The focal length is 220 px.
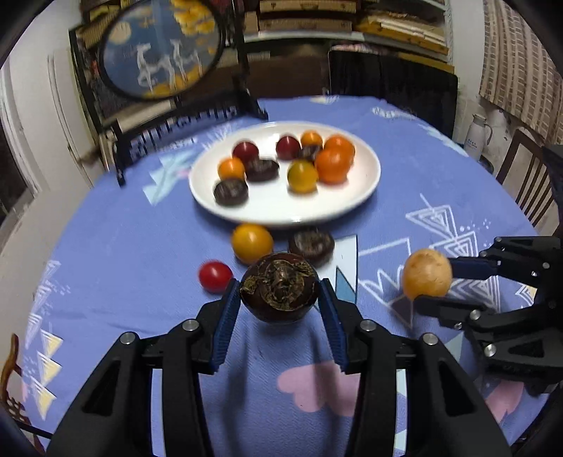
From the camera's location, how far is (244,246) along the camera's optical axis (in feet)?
0.607

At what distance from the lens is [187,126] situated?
0.454 meters

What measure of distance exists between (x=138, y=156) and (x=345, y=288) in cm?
51.2

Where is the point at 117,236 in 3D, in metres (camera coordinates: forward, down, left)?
(0.252, 0.008, 0.234)

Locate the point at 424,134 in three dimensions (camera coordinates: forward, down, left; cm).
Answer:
(37.6, -22.2, -33.5)

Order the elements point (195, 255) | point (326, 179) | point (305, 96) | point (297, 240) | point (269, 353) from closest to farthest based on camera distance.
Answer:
point (269, 353), point (297, 240), point (195, 255), point (326, 179), point (305, 96)

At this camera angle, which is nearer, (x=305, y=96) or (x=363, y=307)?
(x=363, y=307)

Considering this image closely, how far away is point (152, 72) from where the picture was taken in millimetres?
318

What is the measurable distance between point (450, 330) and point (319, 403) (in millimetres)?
127

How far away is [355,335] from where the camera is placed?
73 millimetres

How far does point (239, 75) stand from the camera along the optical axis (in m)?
0.442

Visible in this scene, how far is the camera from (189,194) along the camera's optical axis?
0.968 ft

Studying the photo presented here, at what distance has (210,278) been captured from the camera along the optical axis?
0.566 feet

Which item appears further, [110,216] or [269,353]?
[110,216]

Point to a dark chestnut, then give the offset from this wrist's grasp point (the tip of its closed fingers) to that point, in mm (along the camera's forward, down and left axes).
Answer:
(280, 292), offset (-26, -4, -1)

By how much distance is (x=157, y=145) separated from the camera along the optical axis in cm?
43.4

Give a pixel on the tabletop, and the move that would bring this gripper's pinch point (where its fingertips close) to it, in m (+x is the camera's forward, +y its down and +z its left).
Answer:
(123, 264), offset (0.086, 0.006, 0.191)

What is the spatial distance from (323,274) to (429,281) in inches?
3.79

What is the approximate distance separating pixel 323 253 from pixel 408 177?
0.209m
